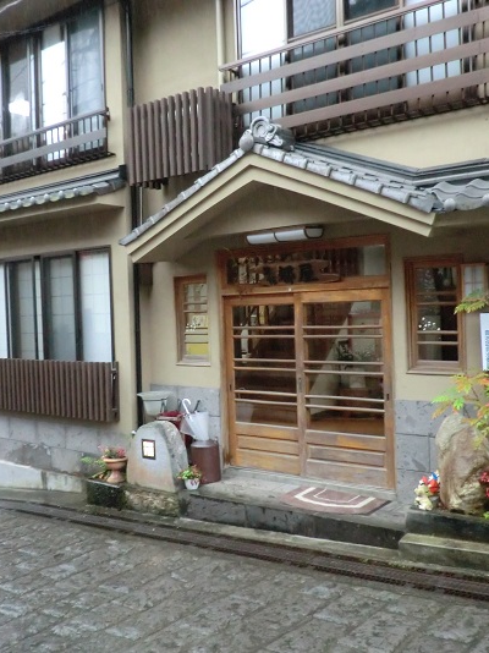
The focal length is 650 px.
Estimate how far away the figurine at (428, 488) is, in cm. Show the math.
Endpoints: (430, 473), (429, 510)
Physical size ≈ 27.8 cm
Size in the image = √((430 − 429)² + (510 − 473)²) = 37 px
Depth = focal length × physical size ÷ size in the image = 650 × 27.8 ÷ 37 = 488.4 cm
